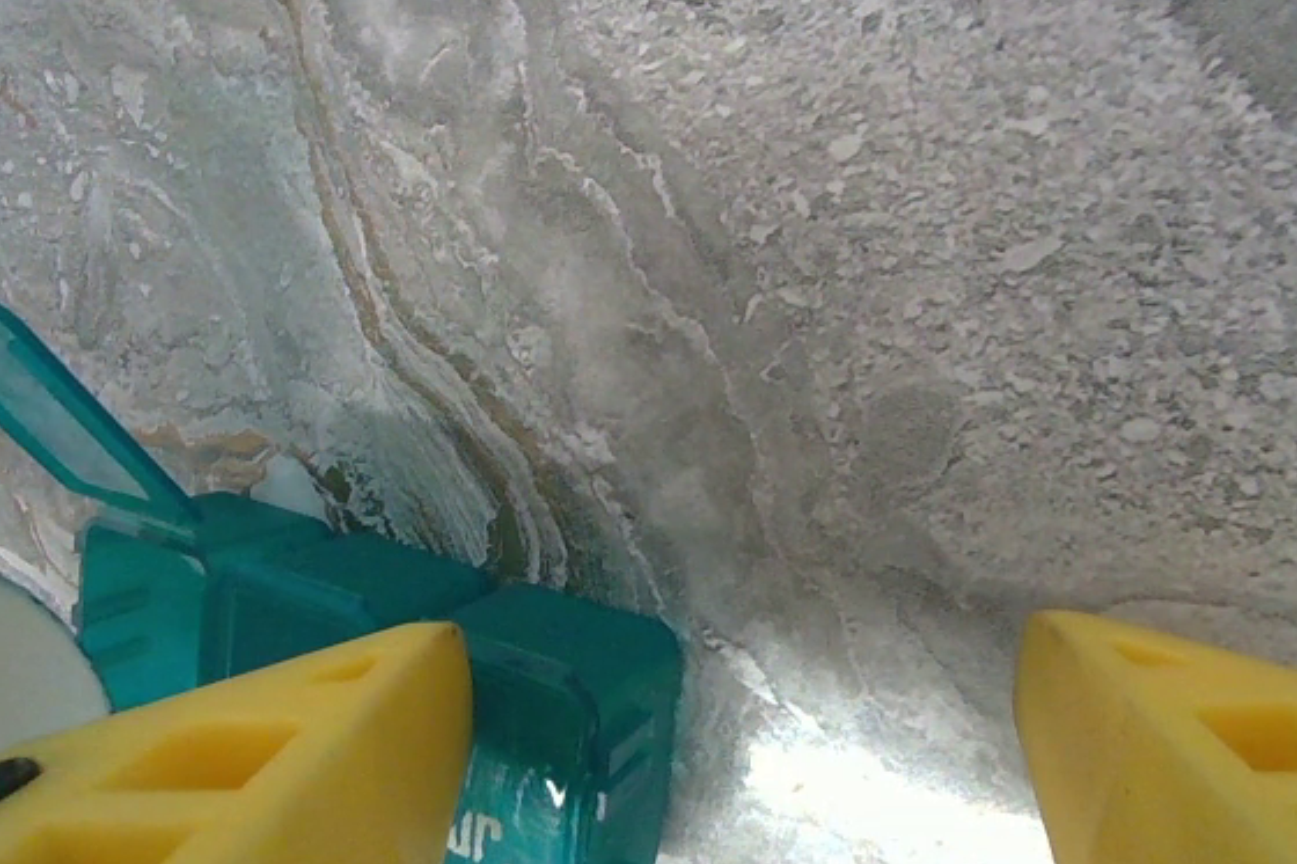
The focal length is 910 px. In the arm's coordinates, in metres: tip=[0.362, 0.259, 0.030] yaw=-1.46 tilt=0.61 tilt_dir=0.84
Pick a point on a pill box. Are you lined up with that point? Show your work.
Pill box: pixel (550, 712)
Spot straight below the gripper: (792, 621)
Gap right in the picture ≈ -0.019 m
Gap up in the picture ≈ -0.005 m
Picture right, in the arm's axes = (cos(yaw), sin(yaw)) = (cos(-1.46), sin(-1.46)) = (0.111, -0.994)
Picture up, in the arm's axes = (-sin(yaw), cos(yaw)) = (0.994, 0.111)
Move = gap right * picture right + gap up * picture up = -0.019 * (0.111, -0.994) + (-0.005) * (0.994, 0.111) = (-0.007, 0.018) m
Goal = tip + move = (0.362, 0.259) + (-0.007, 0.018) = (0.355, 0.277) m
Length of the move = sqrt((-0.007)^2 + 0.018^2) = 0.019 m
Lined up (within 0.02 m)? 0.019 < 0.02, so yes
